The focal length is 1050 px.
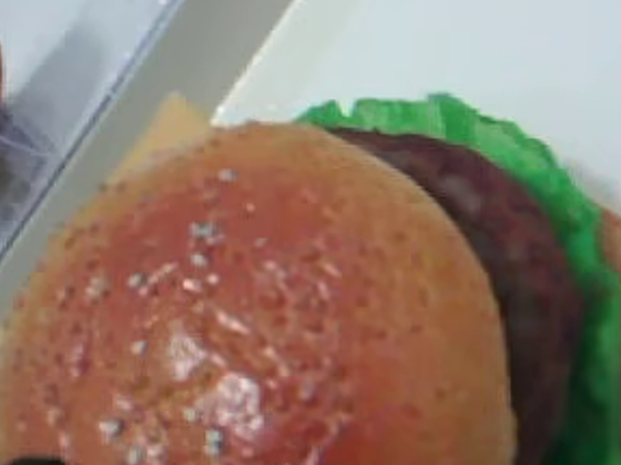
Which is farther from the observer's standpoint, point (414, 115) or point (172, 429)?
point (414, 115)

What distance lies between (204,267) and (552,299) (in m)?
0.061

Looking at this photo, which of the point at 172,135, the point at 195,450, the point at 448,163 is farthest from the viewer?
the point at 172,135

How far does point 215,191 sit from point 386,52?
0.116 metres

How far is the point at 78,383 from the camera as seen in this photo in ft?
0.473

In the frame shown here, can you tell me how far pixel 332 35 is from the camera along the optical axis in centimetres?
26.3

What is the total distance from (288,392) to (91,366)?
0.030 metres

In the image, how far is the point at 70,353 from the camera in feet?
0.482

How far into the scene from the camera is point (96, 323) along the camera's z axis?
0.146 meters

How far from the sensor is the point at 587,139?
0.217 metres

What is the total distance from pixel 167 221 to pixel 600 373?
0.078 metres

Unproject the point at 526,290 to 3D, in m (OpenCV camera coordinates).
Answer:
(0.035, 0.009, 0.169)

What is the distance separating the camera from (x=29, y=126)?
30.8 cm

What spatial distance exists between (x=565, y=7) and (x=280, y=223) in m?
0.114

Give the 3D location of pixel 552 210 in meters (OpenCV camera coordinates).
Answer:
(0.043, -0.004, 0.188)

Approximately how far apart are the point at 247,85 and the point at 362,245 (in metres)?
0.142

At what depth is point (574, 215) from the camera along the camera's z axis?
0.187m

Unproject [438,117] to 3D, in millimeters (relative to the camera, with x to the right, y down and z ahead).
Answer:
(25, -22, 205)

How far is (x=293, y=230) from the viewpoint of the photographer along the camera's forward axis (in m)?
0.141

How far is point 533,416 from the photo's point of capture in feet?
0.546

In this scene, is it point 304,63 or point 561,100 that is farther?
point 304,63

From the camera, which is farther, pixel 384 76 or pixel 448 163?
pixel 384 76

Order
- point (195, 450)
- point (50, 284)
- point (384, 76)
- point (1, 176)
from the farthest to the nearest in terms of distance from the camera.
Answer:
point (1, 176)
point (384, 76)
point (50, 284)
point (195, 450)
